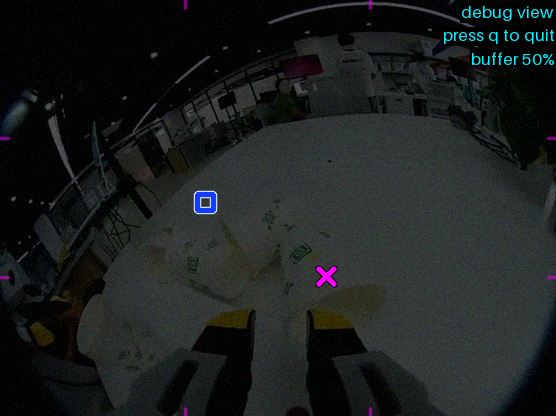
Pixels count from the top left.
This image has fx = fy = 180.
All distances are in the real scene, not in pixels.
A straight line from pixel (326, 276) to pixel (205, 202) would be 14.7 inches long.
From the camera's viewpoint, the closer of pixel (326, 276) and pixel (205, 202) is pixel (326, 276).
